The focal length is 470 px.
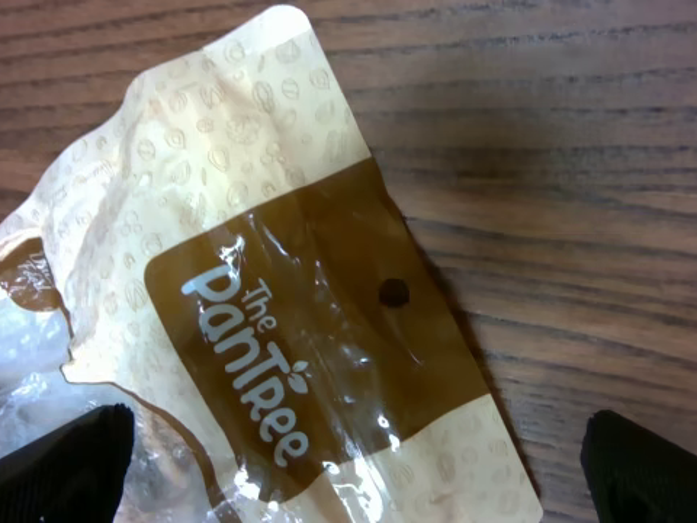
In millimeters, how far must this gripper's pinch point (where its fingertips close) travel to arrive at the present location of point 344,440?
30

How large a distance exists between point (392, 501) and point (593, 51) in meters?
0.121

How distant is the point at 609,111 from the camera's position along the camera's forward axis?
0.346ft

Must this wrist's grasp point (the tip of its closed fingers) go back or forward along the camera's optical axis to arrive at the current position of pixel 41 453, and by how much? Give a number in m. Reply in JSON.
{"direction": "back", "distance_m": 0.023}

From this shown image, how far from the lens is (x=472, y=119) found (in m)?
0.113

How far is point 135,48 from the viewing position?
13.0 cm

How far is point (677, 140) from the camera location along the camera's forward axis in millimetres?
103

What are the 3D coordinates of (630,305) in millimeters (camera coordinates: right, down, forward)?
(70, 11, 114)

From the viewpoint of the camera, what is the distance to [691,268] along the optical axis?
10.9 centimetres

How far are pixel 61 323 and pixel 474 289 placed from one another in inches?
4.76

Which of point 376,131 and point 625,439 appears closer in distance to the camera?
point 625,439

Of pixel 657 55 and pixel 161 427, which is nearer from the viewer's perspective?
pixel 657 55

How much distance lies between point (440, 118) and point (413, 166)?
0.044ft

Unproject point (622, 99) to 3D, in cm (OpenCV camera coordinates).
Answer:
(6.2, -3.7, 10.4)

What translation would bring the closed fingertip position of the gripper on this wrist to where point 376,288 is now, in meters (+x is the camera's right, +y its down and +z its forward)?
(0.005, -0.028, 0.025)

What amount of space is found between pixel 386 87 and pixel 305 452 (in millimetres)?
95

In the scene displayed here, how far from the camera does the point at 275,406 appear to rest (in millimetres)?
119

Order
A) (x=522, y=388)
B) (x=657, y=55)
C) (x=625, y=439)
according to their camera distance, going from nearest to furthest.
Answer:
(x=625, y=439) → (x=657, y=55) → (x=522, y=388)

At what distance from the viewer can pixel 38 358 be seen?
14.1cm

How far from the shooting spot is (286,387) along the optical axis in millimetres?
119

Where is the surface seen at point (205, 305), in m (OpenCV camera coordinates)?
(-0.035, 0.011, 0.115)

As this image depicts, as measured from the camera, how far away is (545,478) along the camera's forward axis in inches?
5.12

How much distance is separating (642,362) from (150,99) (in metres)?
0.140

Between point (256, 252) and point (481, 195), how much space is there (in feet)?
0.188

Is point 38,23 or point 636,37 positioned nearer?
point 636,37

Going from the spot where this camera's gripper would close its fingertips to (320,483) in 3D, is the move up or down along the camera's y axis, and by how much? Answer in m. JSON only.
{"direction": "down", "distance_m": 0.023}

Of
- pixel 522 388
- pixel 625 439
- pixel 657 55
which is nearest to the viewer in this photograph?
pixel 625 439
